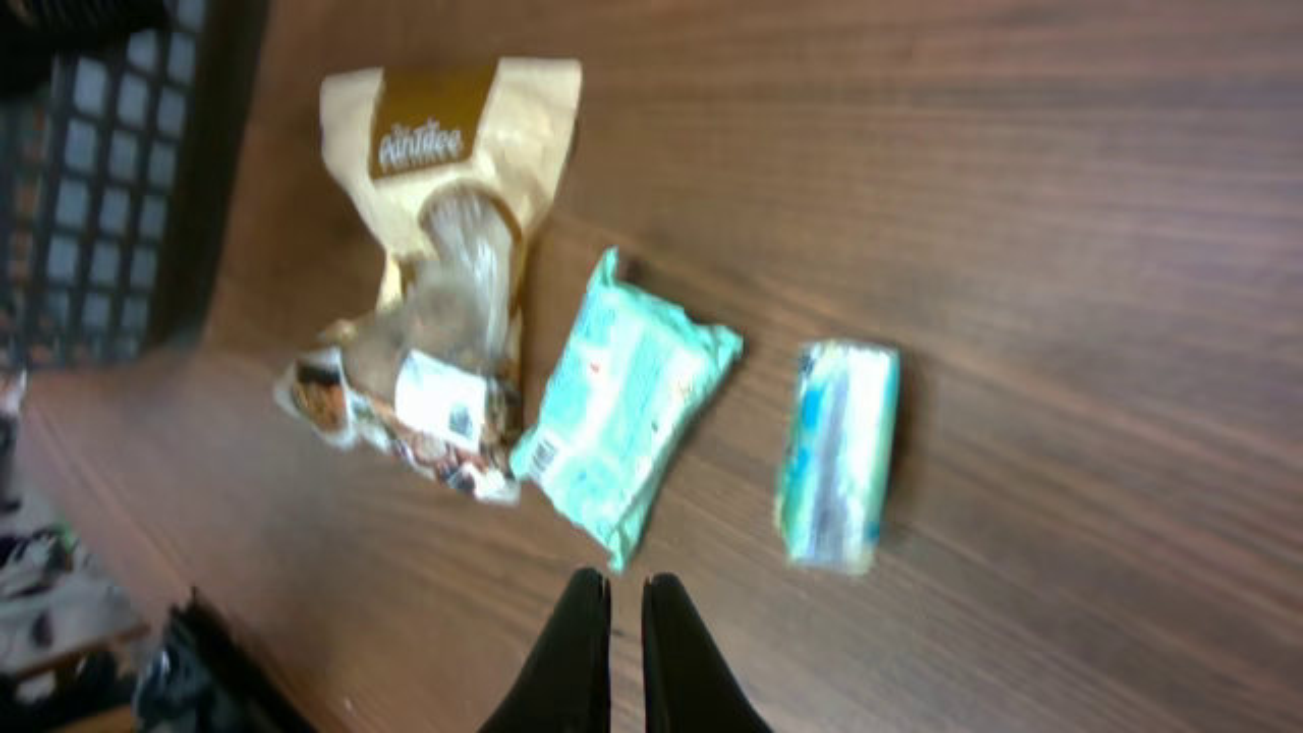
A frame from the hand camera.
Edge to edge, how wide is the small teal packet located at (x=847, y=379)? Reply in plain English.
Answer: The small teal packet located at (x=847, y=379) measures 1.3 inches across.
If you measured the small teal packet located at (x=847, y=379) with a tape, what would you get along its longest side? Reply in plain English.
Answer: Based on the photo, the length of the small teal packet located at (x=847, y=379) is estimated at 3.1 inches.
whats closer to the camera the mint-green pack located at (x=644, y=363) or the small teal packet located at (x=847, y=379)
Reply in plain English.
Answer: Between the mint-green pack located at (x=644, y=363) and the small teal packet located at (x=847, y=379), the one closer to the camera is the small teal packet.
